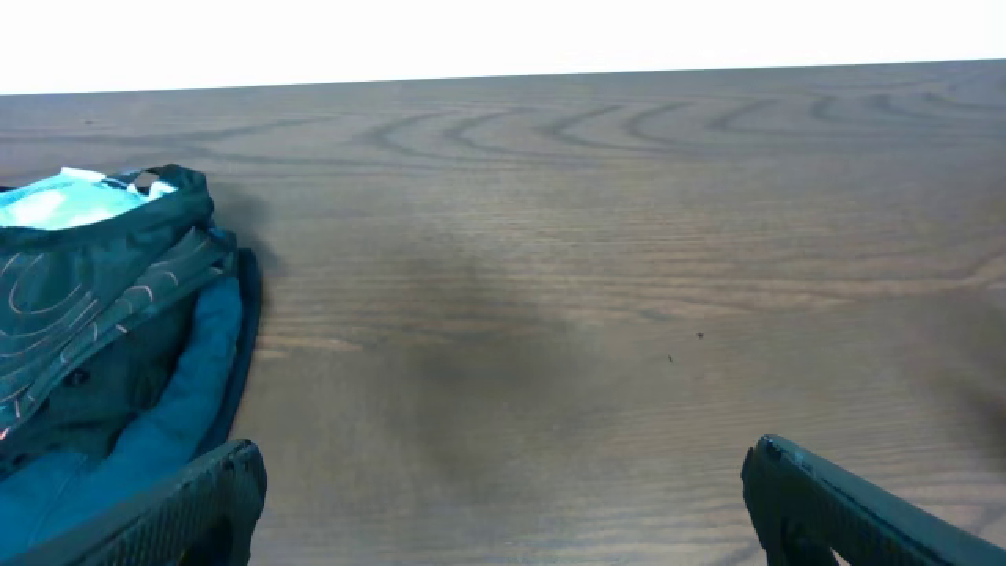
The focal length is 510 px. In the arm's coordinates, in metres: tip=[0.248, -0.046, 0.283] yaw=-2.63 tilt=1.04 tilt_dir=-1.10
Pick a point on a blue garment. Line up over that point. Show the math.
Blue garment: at (68, 486)
Spot straight below the gripper: below the image
Offset right in the image: about -0.237 m
Offset up in the image: about 0.036 m
Image right, in the arm's axes = (cos(yaw), sin(yaw)) = (cos(-2.63), sin(-2.63)) = (-0.872, -0.490)
Image up, in the arm's axes = (-sin(yaw), cos(yaw)) = (0.490, -0.872)
Move = offset right * image right + offset up * image up = -0.237 * (-0.872, -0.490) + 0.036 * (0.490, -0.872) = (0.224, 0.085) m
New position = tip + move = (0.248, -0.046) + (0.224, 0.085) = (0.472, 0.039) m
Length of the move = sqrt(0.224^2 + 0.085^2) = 0.240 m
Lined up before the move (within 0.02 m)? 0.240 >= 0.02, so no
